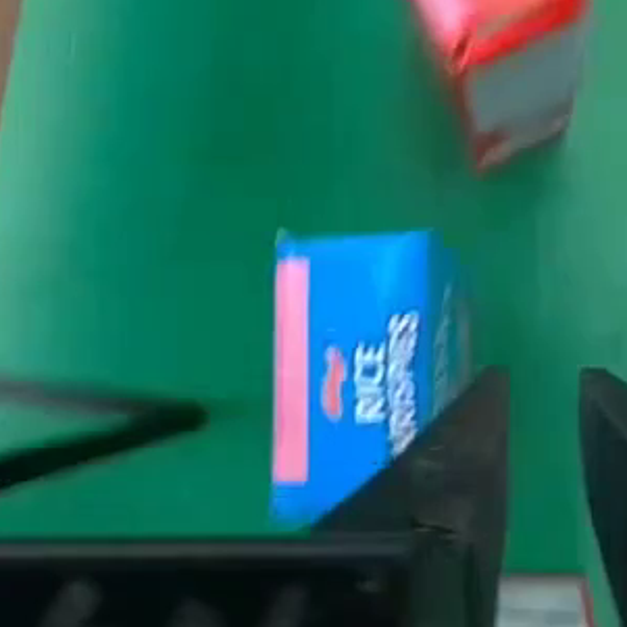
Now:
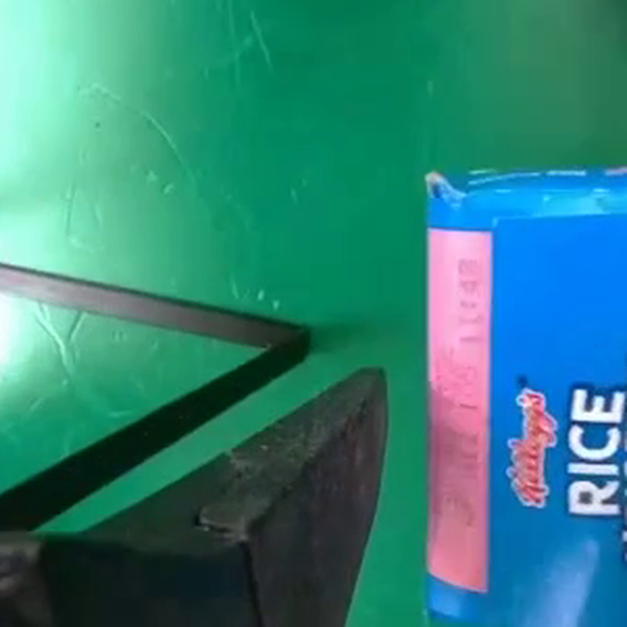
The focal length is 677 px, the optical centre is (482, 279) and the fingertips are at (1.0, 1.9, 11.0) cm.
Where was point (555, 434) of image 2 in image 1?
[346, 371]
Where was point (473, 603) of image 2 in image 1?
[298, 496]
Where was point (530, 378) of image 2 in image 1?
[332, 339]
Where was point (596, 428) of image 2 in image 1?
[370, 365]
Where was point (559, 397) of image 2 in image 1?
[349, 348]
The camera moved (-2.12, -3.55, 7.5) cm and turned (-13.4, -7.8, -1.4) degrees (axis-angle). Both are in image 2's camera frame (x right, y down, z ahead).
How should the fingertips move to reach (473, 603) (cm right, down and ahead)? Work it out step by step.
Same point in image 1: (298, 496)
Lens distortion: small
Corrected for the turn = (298, 496) rotated by (13.4, 7.8, 1.4) degrees = (397, 324)
Parallax in y = 324 - 603 = -279 px
Pixels from centre = 324 - 279 = 45 px
Depth = (focal length × move down - pixels from centre × move ahead) / parallax = (677 × (-3.55) - 45 × 7.5) / (-279) = (-2403.35 - 337.5) / (-279) = -2740.85 / (-279) = 9.8 cm
Right of the camera = (x - centre x) × depth / focal length = (473 - 482) × 9.8 / 677 = -0.1 cm
Down from the camera = (y - centre y) × depth / focal length = (603 - 279) × 9.8 / 677 = 4.7 cm
Offset = (right, down, depth) - fingertips = (-0.1, 4.7, 9.8) - (1.0, 1.9, 11.0) = (-1.1, 2.8, -1.2) cm
Between the fingers? no
